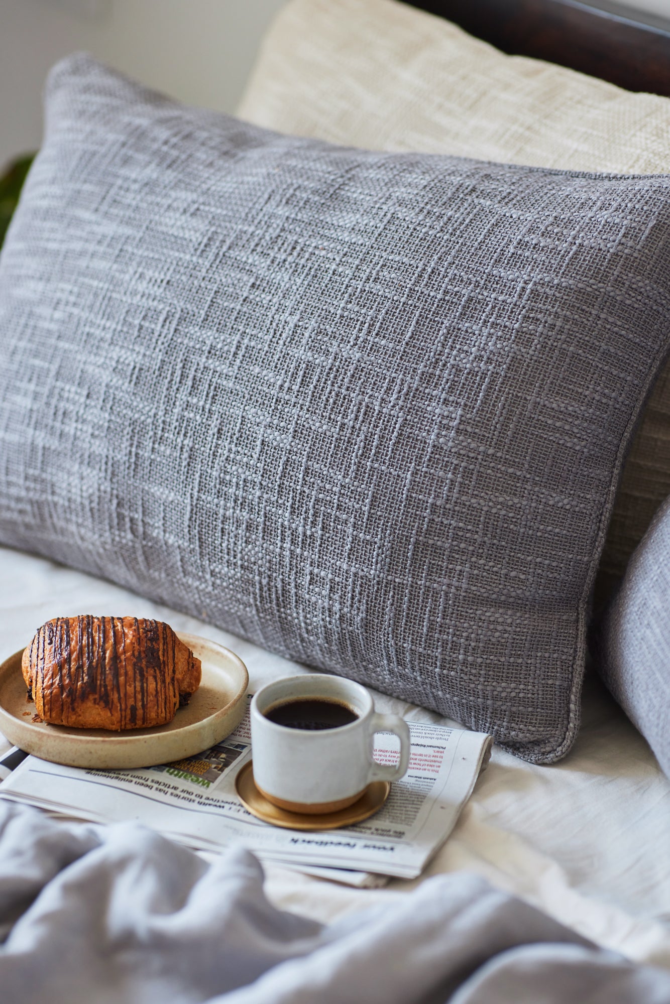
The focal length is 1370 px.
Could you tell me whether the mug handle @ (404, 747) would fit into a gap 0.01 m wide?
no
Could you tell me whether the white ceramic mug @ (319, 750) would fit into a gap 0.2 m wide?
yes
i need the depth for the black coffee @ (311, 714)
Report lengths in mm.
Maybe 932 mm.
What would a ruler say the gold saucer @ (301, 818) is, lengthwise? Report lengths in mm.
My estimate is 94 mm.
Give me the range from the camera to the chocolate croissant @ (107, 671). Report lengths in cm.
Estimated at 97.6 cm.
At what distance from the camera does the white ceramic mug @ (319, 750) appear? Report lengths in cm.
Depth: 89.2 cm.
